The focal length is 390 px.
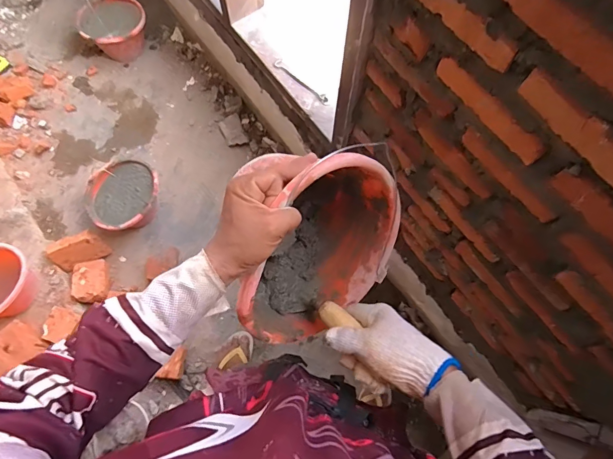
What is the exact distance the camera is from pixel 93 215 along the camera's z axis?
4.529 ft

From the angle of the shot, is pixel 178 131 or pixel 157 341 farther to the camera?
pixel 178 131

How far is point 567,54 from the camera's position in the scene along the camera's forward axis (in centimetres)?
40.0

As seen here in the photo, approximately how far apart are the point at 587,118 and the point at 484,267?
45.1cm

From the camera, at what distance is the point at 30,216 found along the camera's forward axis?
1.47 m

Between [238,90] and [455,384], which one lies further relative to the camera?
[238,90]

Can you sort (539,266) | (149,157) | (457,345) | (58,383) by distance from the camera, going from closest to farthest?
(58,383), (539,266), (457,345), (149,157)

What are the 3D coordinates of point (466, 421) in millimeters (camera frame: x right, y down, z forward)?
(149, 180, 368)

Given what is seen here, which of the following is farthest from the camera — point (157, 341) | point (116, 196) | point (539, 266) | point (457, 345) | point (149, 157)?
point (149, 157)

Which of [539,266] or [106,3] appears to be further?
[106,3]

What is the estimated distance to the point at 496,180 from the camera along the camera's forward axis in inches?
24.12

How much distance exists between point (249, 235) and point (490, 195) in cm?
46.1

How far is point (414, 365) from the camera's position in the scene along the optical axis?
0.41m

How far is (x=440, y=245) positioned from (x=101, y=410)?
2.544 ft

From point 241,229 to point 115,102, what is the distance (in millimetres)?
1588

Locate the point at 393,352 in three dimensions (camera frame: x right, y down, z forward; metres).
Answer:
(0.092, 0.130, 0.416)

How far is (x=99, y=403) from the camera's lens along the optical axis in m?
0.34

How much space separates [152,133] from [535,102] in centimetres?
149.6

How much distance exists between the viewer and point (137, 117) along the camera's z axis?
5.388 feet

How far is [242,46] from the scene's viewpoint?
4.159ft

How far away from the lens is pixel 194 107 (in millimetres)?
1665

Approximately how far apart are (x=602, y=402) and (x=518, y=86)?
0.65 metres

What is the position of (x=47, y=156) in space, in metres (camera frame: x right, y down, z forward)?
(-1.058, -0.298, 1.608)
